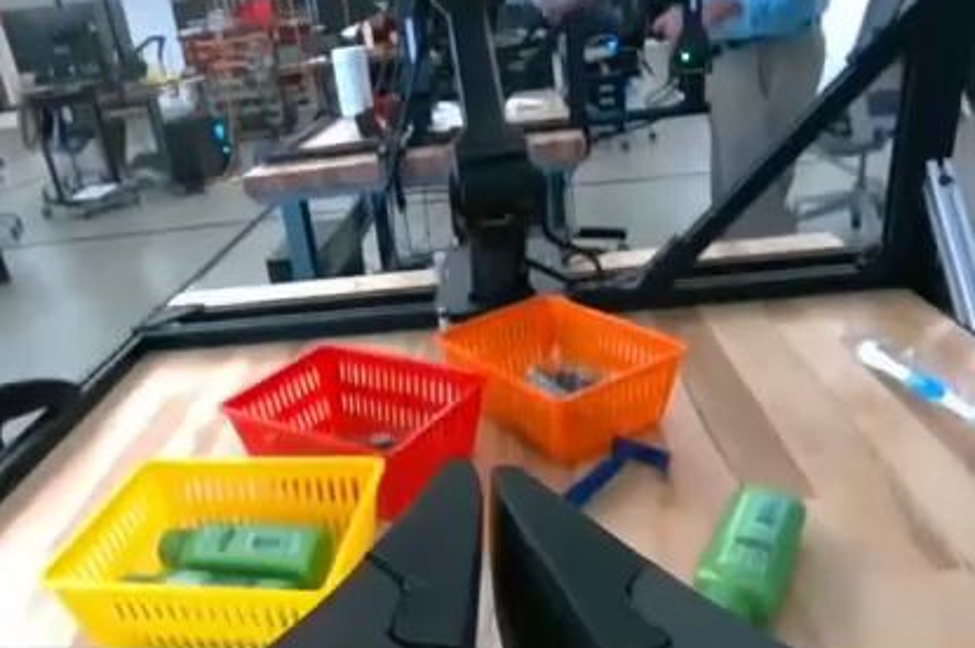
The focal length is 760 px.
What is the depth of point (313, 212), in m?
1.889
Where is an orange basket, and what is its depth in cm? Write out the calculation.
Position in the image: (539, 329)
Edges: (441, 336), (660, 415)
Size in the image = sqrt((660 - 441)^2 + (415 - 336)^2) = 233 px
Physical size: about 17.2 cm
Depth = focal length * physical size / size in the image = 760 * 17.2 / 233 = 56.1 cm
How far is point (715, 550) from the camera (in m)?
0.372
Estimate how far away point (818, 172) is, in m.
3.767
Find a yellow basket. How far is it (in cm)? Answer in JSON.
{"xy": [184, 491], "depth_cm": 45.6}
